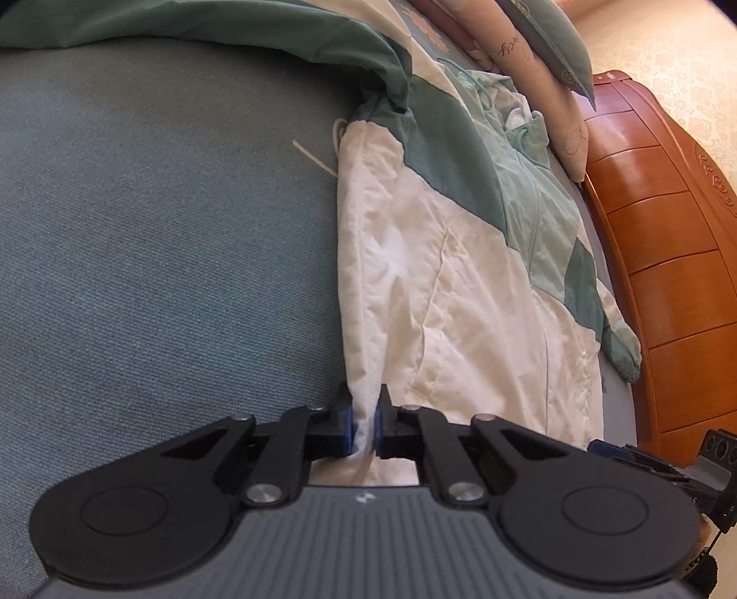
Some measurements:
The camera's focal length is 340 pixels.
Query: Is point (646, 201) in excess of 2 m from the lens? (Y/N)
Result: N
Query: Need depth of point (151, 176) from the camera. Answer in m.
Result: 0.114 m
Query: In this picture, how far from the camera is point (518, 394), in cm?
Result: 23.9 cm
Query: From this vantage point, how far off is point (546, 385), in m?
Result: 0.283 m
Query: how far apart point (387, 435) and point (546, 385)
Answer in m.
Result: 0.248 m
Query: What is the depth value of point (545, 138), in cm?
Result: 46.0 cm
